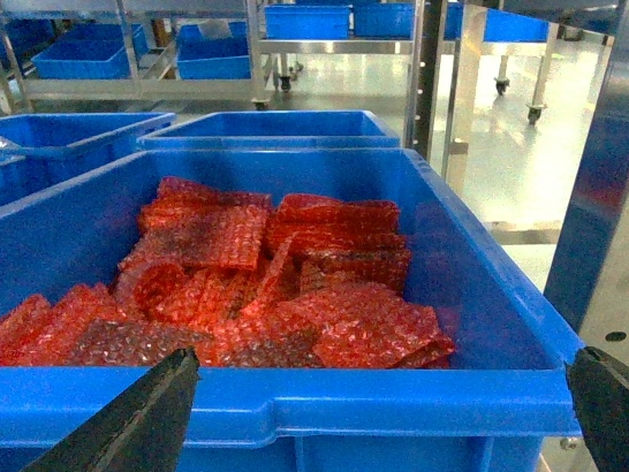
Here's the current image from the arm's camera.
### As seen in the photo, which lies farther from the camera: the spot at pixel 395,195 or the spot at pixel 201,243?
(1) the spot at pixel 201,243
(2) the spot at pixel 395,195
2

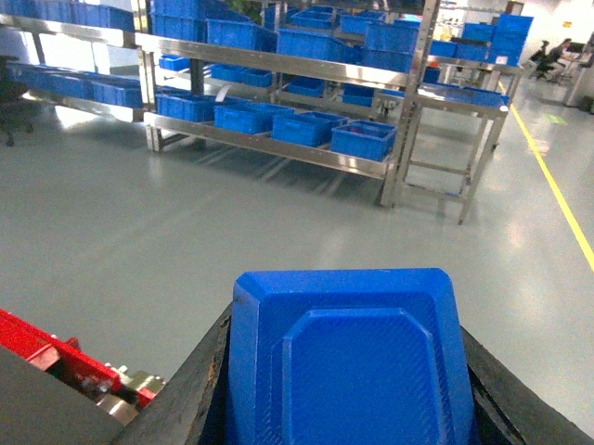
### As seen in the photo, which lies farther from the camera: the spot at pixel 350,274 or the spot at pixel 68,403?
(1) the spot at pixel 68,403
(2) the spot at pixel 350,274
1

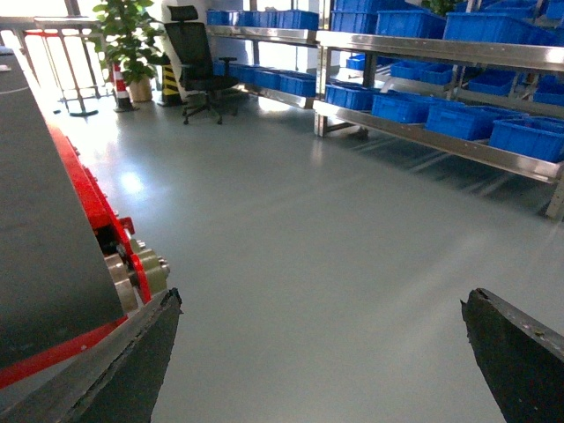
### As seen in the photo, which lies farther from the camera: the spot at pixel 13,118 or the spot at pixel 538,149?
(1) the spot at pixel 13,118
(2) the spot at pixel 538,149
2

